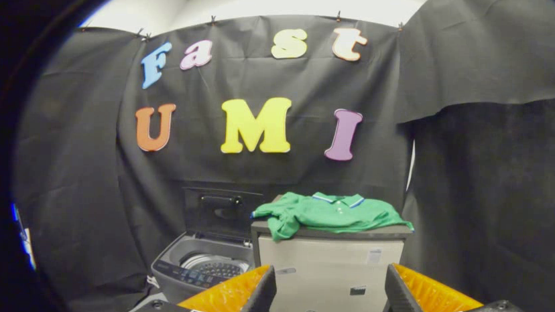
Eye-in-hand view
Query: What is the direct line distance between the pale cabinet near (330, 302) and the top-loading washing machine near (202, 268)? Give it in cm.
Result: 48 cm.
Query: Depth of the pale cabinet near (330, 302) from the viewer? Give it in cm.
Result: 45 cm.
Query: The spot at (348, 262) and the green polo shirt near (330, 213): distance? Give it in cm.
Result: 15 cm.
